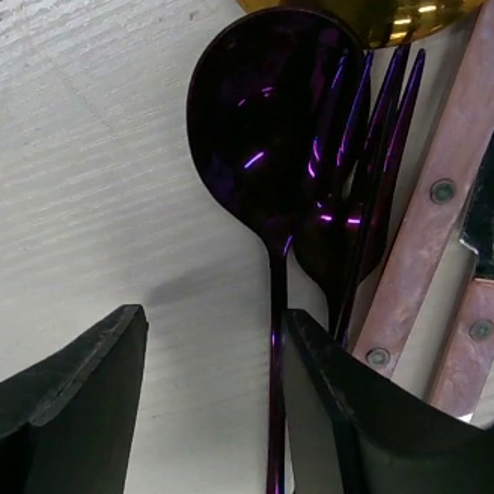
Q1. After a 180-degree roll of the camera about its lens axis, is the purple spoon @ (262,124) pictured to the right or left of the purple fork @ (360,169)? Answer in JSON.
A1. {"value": "right"}

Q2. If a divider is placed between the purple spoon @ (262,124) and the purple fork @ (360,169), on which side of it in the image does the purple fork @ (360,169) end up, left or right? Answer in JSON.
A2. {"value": "right"}

